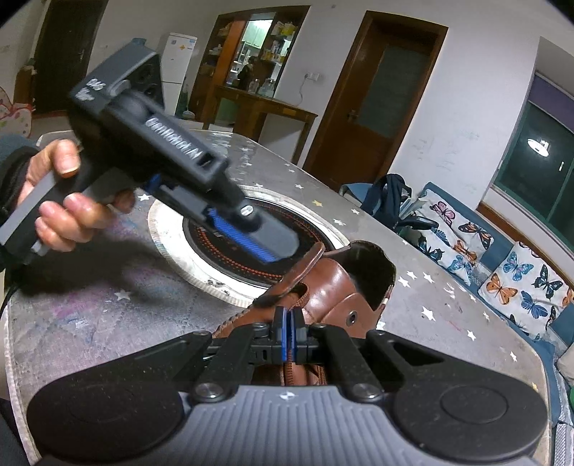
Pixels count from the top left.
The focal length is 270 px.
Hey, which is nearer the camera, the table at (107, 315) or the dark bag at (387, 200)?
table

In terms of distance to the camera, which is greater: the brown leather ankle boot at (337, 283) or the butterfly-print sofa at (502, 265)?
butterfly-print sofa

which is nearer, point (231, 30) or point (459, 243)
point (459, 243)

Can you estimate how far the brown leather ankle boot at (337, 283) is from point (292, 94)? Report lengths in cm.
294

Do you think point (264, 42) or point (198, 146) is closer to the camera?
point (198, 146)

